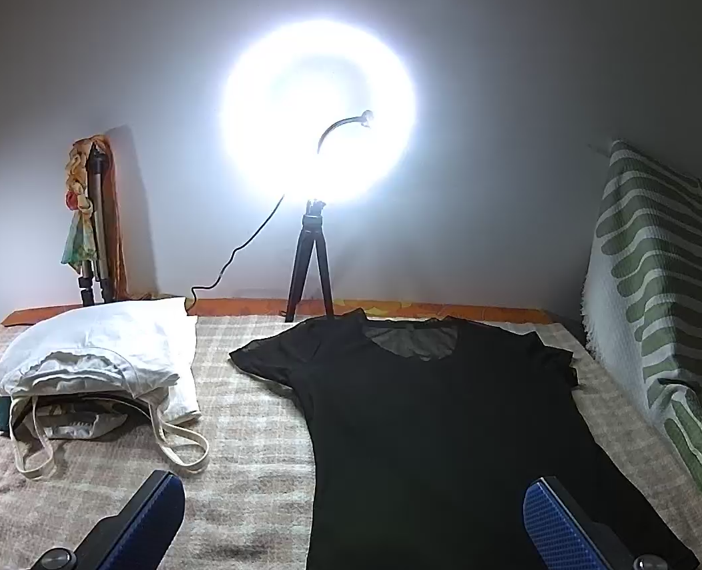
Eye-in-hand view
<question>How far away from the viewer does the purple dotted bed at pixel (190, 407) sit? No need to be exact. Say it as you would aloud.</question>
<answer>purple dotted bed not found</answer>
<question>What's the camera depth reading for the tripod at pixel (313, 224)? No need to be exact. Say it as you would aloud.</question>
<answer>six hundred forty-six millimetres</answer>
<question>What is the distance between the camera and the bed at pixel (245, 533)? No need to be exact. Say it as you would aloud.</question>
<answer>three hundred seven millimetres</answer>
